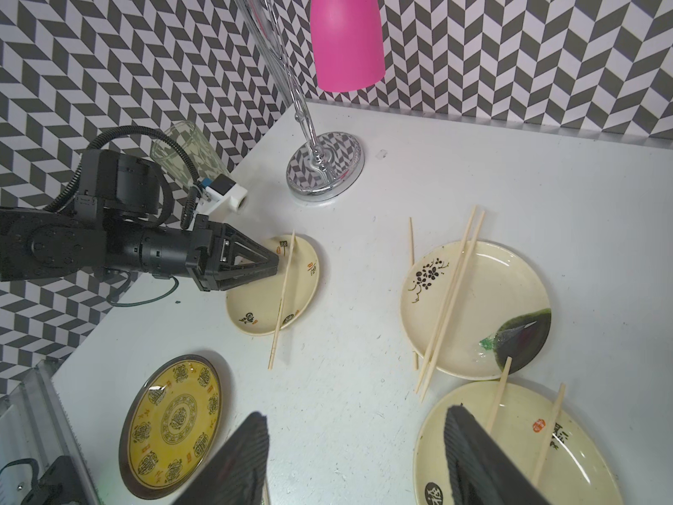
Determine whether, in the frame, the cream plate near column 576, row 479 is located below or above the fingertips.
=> below
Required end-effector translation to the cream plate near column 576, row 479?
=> right: 7.7 inches; down: 6.4 inches; forward: 2.8 inches
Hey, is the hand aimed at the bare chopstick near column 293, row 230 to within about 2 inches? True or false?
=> false
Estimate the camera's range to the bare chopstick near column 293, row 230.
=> 18.1 inches
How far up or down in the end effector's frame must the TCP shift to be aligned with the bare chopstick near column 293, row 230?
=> down: 2.9 inches
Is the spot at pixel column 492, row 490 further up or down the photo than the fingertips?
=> down
